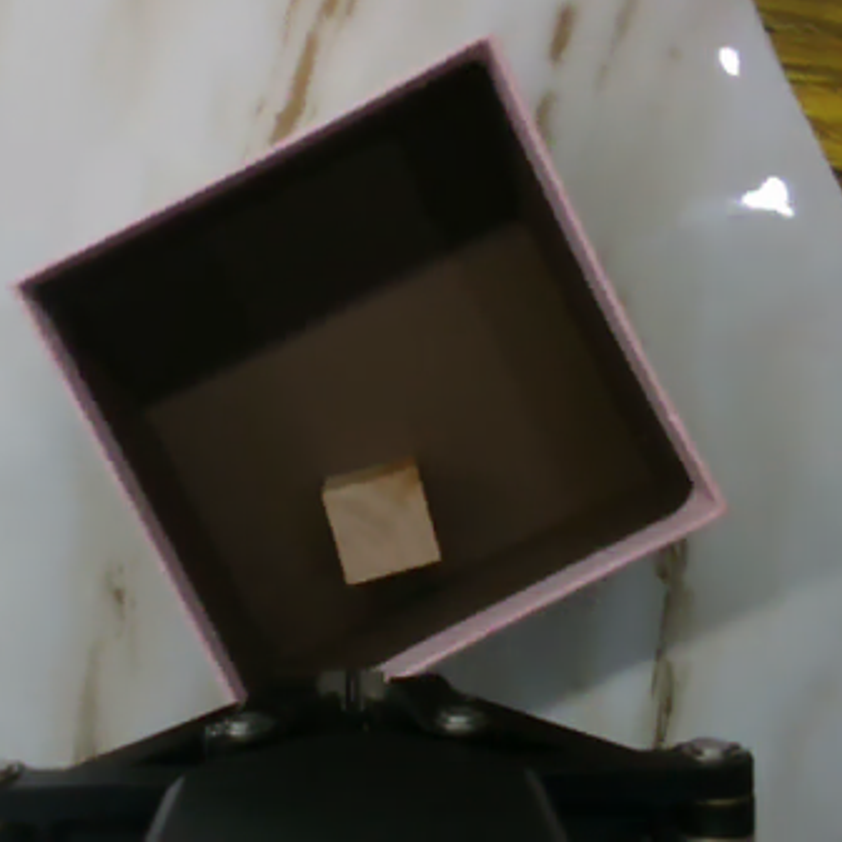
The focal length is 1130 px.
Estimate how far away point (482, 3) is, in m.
0.37
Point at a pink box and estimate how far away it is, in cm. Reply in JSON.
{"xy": [352, 317], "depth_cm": 37.1}
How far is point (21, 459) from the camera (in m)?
0.38
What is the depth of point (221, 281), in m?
0.37
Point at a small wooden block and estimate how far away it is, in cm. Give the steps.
Position in the image: (374, 499)
Edges: (366, 468), (394, 573)
Span in pixels = sqrt((394 - 366)^2 + (573 - 468)^2) = 109 px
Real span ≈ 3.3 cm
Depth = focal length * real span / span in pixels = 1130 * 3.3 / 109 = 34.2 cm
